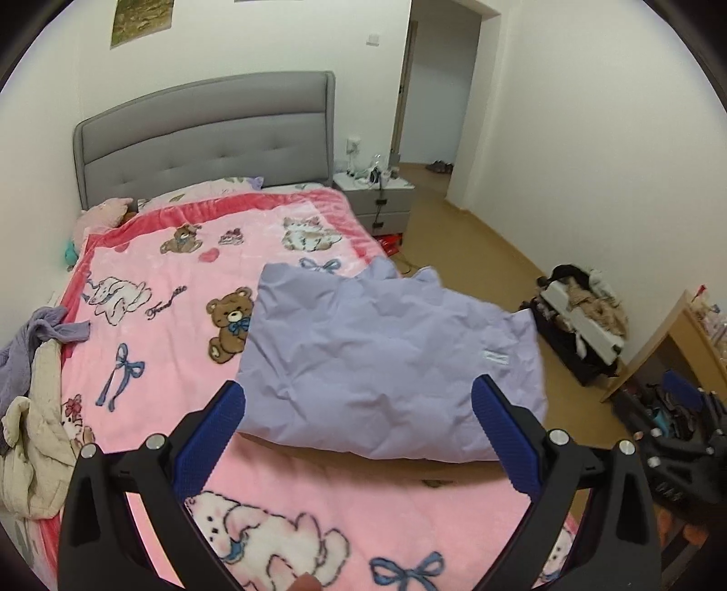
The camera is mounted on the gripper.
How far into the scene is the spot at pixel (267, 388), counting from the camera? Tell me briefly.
About 364 mm.

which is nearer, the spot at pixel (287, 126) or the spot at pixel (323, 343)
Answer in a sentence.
The spot at pixel (323, 343) is the nearer one.

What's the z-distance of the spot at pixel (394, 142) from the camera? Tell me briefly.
2998 mm, roughly.

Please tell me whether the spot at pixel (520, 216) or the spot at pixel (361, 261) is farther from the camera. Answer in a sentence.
It would be the spot at pixel (520, 216).

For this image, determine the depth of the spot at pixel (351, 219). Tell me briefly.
Close to 1092 mm.

